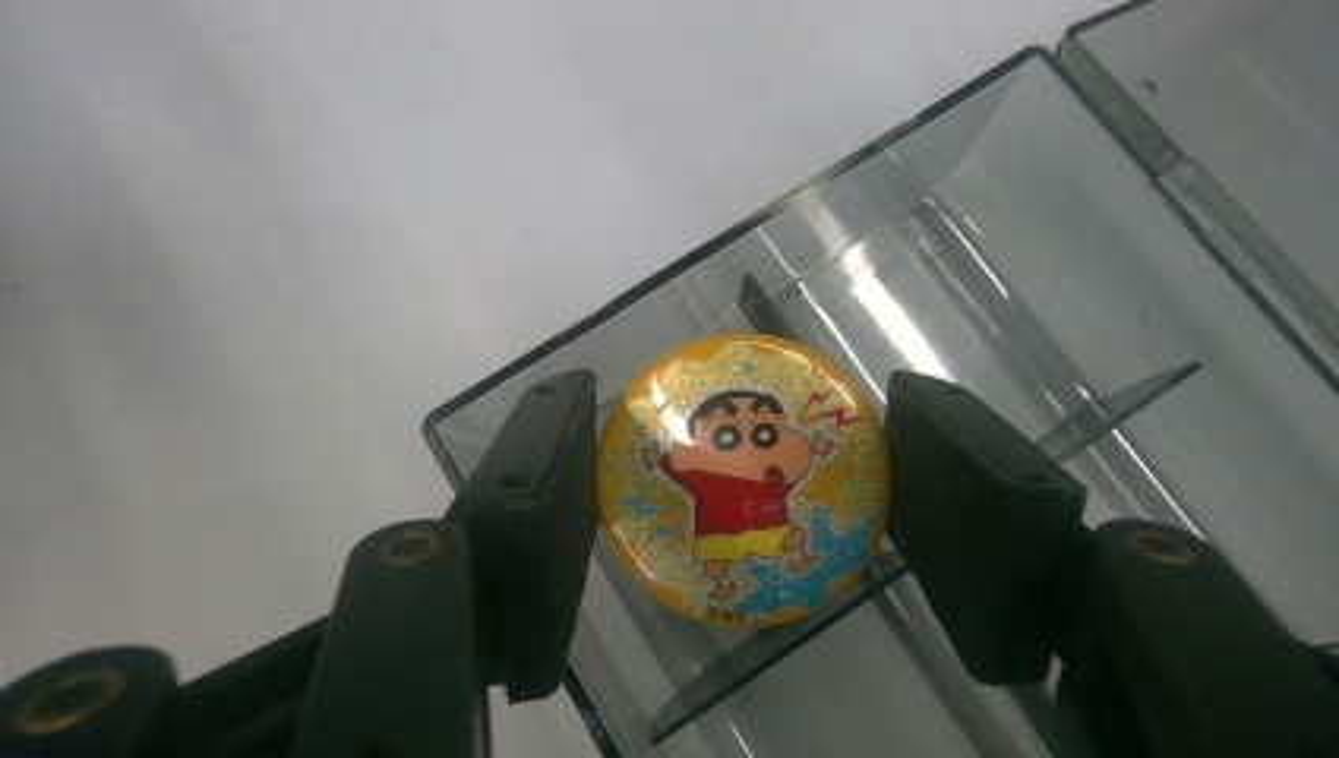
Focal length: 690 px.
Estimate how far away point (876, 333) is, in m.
0.151
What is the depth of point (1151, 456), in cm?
14.3
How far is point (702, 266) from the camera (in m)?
0.112
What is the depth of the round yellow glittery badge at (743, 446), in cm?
8.7
